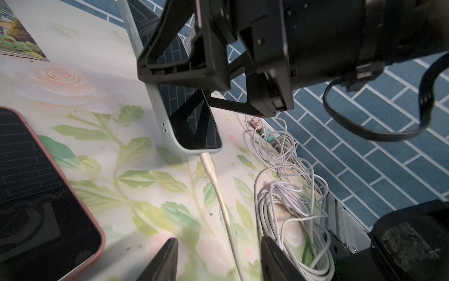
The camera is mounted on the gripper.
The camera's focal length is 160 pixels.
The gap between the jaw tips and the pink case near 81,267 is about 9.0cm.
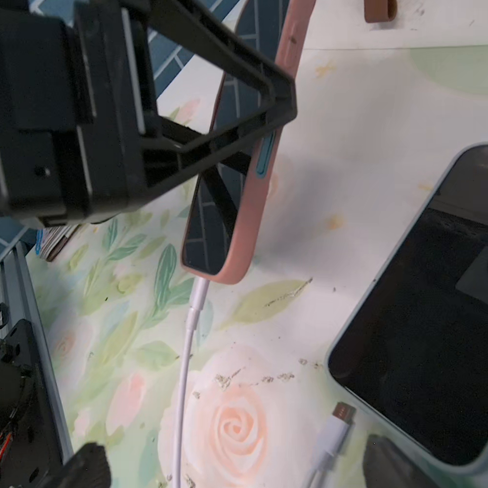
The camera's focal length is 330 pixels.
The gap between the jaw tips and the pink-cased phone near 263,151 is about 11.5cm.
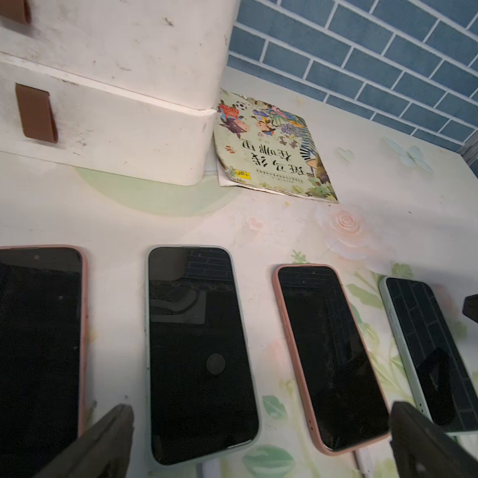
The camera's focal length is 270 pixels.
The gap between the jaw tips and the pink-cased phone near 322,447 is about 12.9cm.
